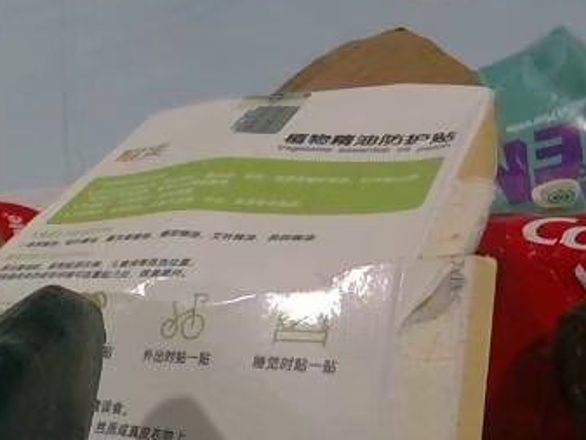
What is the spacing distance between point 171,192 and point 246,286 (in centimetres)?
4.3

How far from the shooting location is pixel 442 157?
0.447 ft

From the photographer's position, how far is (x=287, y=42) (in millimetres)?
294

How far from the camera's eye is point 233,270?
0.409 feet

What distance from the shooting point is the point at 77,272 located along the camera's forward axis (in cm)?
13.8

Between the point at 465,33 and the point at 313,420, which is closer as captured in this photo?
the point at 313,420

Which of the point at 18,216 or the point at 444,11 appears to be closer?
the point at 18,216

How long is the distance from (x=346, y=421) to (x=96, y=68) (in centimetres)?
26.0

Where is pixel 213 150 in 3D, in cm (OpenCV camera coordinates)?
(-1.9, -1.6, 16.6)

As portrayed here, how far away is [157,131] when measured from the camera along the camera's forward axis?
186mm

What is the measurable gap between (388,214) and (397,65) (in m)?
0.08

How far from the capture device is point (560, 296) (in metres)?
0.12

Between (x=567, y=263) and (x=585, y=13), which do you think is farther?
(x=585, y=13)

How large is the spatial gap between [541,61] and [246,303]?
137 millimetres

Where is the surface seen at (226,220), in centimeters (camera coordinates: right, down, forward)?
(-1.3, 0.0, 13.9)

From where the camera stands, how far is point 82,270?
139 millimetres

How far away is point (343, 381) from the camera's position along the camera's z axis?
0.333 feet
